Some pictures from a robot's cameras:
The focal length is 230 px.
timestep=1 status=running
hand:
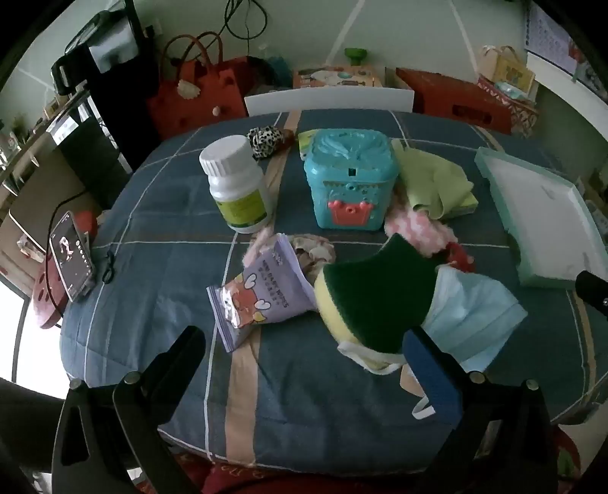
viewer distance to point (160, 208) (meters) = 0.303
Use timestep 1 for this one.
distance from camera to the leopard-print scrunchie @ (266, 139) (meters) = 0.291
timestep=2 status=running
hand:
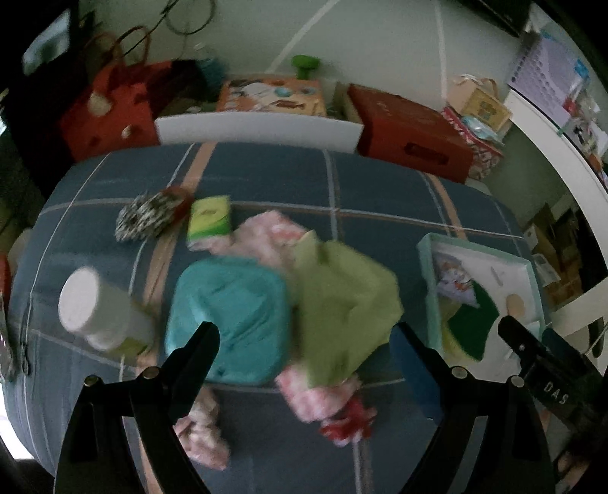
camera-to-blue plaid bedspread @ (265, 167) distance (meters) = 0.330
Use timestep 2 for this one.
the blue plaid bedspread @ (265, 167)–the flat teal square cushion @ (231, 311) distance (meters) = 0.258
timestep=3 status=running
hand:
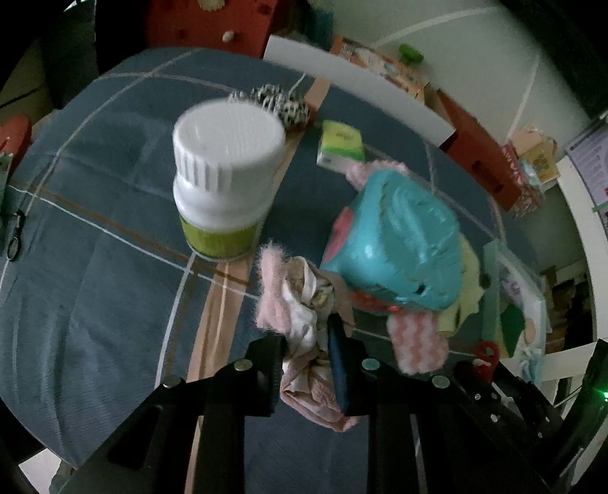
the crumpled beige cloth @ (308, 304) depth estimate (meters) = 0.108
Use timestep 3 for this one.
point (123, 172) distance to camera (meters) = 0.151
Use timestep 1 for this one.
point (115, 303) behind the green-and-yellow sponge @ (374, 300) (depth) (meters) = 0.083
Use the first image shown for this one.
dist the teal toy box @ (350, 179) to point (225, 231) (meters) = 0.158
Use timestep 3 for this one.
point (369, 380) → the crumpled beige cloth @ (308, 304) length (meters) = 0.048
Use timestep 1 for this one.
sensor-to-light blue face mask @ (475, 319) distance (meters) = 0.108
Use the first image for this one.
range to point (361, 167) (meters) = 0.172
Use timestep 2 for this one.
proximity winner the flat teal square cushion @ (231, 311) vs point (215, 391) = flat teal square cushion @ (231, 311)
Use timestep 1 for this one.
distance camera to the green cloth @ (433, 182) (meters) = 0.211
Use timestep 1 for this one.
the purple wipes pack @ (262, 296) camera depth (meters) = 0.174
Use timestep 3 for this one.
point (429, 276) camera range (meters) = 0.113
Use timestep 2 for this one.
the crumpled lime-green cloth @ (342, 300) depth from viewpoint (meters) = 0.199
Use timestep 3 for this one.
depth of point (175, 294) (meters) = 0.143
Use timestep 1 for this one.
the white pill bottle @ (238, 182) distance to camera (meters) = 0.204
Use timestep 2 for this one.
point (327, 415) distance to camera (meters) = 0.165
